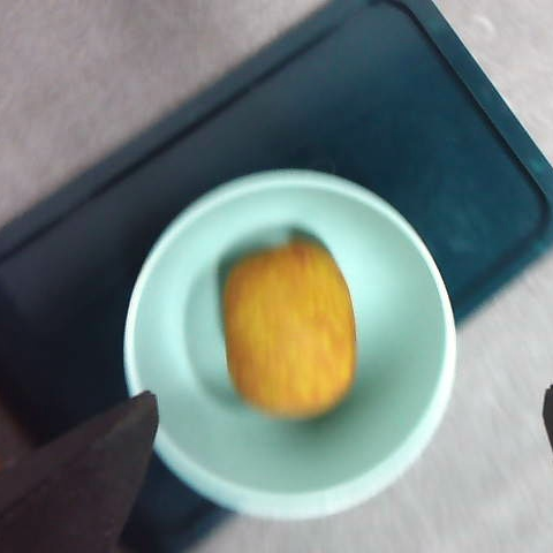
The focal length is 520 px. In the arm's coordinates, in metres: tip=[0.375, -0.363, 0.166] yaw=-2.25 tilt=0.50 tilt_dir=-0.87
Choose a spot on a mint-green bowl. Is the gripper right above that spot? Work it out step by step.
Mint-green bowl: at (427, 381)
Going straight down, the gripper lands at: (333, 378)
Gap right in the image ≈ 0.037 m
Gap up in the image ≈ -0.002 m
Image right, in the arm's axes = (cos(yaw), sin(yaw)) = (cos(-2.25), sin(-2.25)) = (-0.628, -0.778)
Image up, in the arm's axes = (-sin(yaw), cos(yaw)) = (0.778, -0.628)
Move = gap right * image right + gap up * image up = 0.037 * (-0.628, -0.778) + (-0.002) * (0.778, -0.628) = (-0.025, -0.028) m
Target = tip + move = (0.375, -0.363) + (-0.025, -0.028) = (0.350, -0.391) m
Distance to move = sqrt((-0.025)^2 + (-0.028)^2) = 0.038 m
Lined up (within 0.02 m)? 0.038 >= 0.02, so no
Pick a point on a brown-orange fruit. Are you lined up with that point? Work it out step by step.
Brown-orange fruit: at (289, 326)
Going straight down, the gripper lands at: (333, 378)
Gap right in the image ≈ -0.018 m
Gap up in the image ≈ 0.021 m
Image right, in the arm's axes = (cos(yaw), sin(yaw)) = (cos(-2.25), sin(-2.25)) = (-0.628, -0.778)
Image up, in the arm's axes = (-sin(yaw), cos(yaw)) = (0.778, -0.628)
Move = gap right * image right + gap up * image up = -0.018 * (-0.628, -0.778) + 0.021 * (0.778, -0.628) = (0.028, 0.001) m
Target = tip + move = (0.375, -0.363) + (0.028, 0.001) = (0.403, -0.362) m
Distance to move = sqrt(0.028^2 + 0.001^2) = 0.028 m
Lined up (within 0.02 m)? 0.028 >= 0.02, so no
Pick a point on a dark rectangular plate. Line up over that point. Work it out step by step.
Dark rectangular plate: at (437, 151)
Going straight down, the gripper lands at: (333, 378)
Gap right in the image ≈ 0.054 m
Gap up in the image ≈ 0.111 m
Image right, in the arm's axes = (cos(yaw), sin(yaw)) = (cos(-2.25), sin(-2.25)) = (-0.628, -0.778)
Image up, in the arm's axes = (-sin(yaw), cos(yaw)) = (0.778, -0.628)
Move = gap right * image right + gap up * image up = 0.054 * (-0.628, -0.778) + 0.111 * (0.778, -0.628) = (0.052, -0.112) m
Target = tip + move = (0.375, -0.363) + (0.052, -0.112) = (0.427, -0.475) m
Distance to move = sqrt(0.052^2 + (-0.112)^2) = 0.123 m
Lined up before moving (within 0.02 m)? 0.123 >= 0.02, so no
